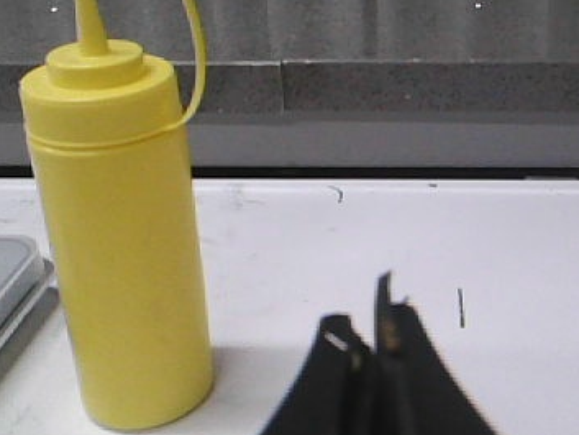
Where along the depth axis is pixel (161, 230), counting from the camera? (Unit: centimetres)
34.7 cm
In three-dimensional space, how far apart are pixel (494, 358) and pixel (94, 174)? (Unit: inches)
8.7 in
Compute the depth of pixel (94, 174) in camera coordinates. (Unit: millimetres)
326 mm
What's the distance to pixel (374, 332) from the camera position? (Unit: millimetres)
105 mm
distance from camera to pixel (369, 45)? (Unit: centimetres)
59.7 cm
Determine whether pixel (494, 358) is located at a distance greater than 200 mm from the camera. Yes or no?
yes
